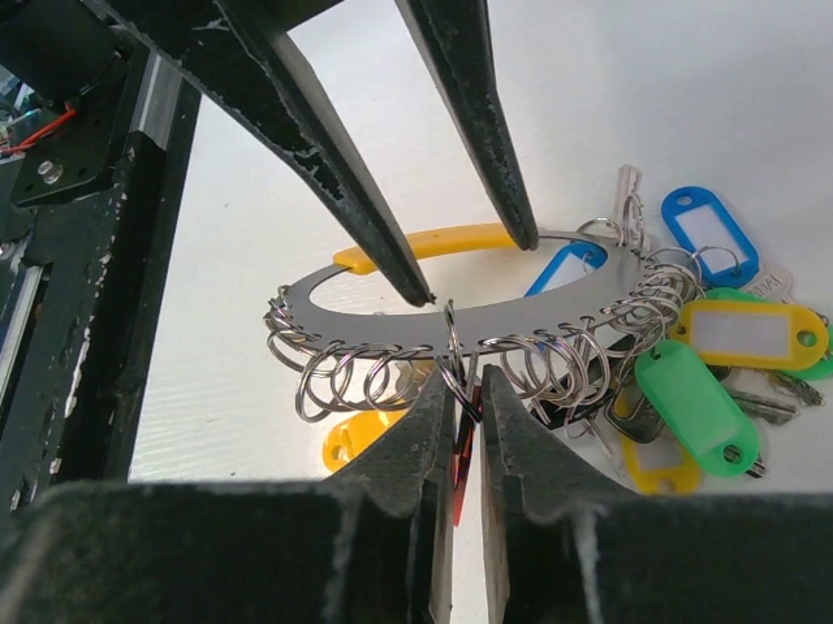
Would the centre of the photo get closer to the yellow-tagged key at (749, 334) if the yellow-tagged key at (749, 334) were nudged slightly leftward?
Yes
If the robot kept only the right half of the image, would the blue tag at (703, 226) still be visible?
Yes
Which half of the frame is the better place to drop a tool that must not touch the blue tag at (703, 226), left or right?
Left
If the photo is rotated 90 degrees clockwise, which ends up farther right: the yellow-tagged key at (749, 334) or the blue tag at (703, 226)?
The blue tag
